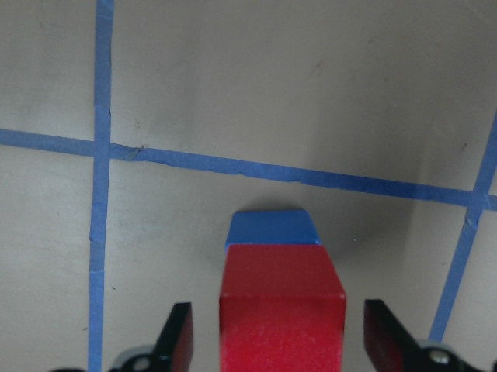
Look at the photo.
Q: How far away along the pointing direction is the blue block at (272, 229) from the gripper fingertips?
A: 4.4 centimetres
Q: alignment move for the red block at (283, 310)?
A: right 0.1 centimetres; up 1.3 centimetres
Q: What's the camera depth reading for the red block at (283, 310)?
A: 13.8 centimetres
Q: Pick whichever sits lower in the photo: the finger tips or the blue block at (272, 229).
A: the finger tips
